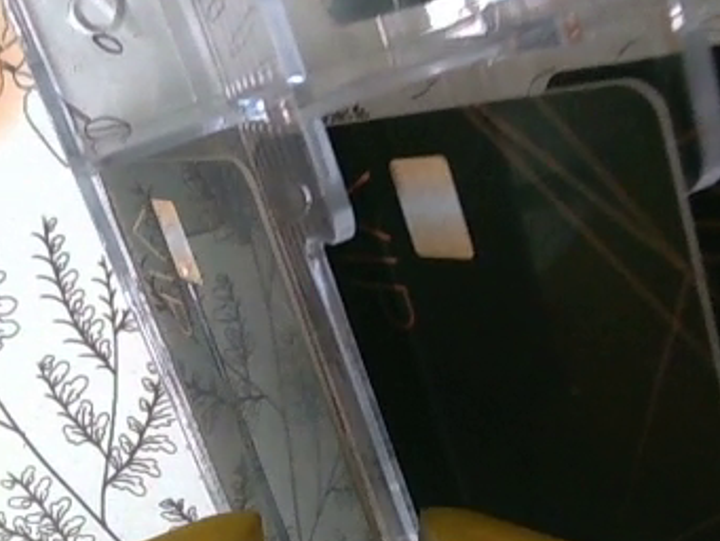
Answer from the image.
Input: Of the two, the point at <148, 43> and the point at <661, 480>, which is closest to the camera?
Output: the point at <661, 480>
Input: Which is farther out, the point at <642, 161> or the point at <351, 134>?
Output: the point at <351, 134>
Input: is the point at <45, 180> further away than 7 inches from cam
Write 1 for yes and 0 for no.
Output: 0
